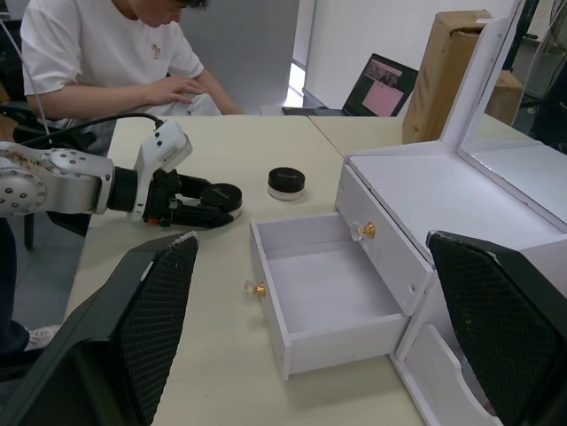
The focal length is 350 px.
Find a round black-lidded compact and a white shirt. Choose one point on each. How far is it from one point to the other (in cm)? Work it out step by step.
Round black-lidded compact: pixel (286, 182), depth ≈ 47.4 cm
White shirt: pixel (80, 42), depth ≈ 82.3 cm
Gap across the image ≈ 61.3 cm
Depth gap = 82.3 − 47.4 = 34.9 cm
Distance = √(gap across the image² + depth gap²) = √(61.3² + 34.9²) = 70.5 cm
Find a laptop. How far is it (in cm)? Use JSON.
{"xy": [383, 89], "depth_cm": 108.5}
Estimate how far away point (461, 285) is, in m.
0.09
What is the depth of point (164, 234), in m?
0.40
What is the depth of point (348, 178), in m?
0.34
